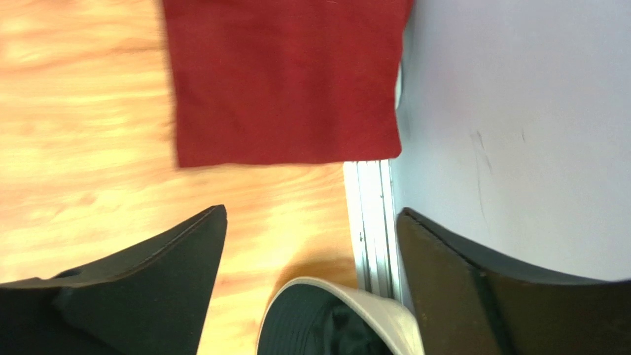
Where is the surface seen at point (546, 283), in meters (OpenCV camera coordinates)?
(0.044, 0.020, 0.059)

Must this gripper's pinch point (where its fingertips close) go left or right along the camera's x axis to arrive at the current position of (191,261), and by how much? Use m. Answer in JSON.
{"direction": "left", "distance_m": 0.041}

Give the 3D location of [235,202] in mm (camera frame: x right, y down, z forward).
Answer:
(-80, 28, 338)

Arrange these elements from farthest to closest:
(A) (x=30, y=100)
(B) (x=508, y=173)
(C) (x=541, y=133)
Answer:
1. (A) (x=30, y=100)
2. (B) (x=508, y=173)
3. (C) (x=541, y=133)

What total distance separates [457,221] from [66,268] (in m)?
0.38

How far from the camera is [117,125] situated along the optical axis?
1.019 ft

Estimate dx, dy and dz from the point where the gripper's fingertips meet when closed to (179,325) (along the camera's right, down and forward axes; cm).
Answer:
(-4.1, 3.0, -5.0)

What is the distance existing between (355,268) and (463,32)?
0.854 feet

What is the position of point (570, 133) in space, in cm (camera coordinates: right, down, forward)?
(13.4, -2.2, 16.3)

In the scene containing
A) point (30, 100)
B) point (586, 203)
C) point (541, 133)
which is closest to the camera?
point (586, 203)

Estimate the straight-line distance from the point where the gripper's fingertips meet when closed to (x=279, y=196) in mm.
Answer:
197

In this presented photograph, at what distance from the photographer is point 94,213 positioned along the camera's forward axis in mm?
317

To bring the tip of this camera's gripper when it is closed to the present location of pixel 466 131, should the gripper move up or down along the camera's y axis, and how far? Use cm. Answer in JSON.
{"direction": "up", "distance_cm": 5.2}

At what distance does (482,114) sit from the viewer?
226 millimetres

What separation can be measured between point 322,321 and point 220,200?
176 mm

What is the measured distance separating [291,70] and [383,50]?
3.76 inches

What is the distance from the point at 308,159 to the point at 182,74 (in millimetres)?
152

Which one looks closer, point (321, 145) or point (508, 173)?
point (508, 173)

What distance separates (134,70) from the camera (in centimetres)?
30.7

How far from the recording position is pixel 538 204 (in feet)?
0.62

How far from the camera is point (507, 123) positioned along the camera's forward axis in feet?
0.67

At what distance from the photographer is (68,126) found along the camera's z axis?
11.97 inches

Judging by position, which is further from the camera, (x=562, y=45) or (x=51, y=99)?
(x=51, y=99)

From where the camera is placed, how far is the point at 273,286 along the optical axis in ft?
1.16

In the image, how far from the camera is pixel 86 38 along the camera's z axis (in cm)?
29.8

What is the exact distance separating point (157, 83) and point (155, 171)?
8.8 cm

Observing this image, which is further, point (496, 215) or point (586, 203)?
point (496, 215)
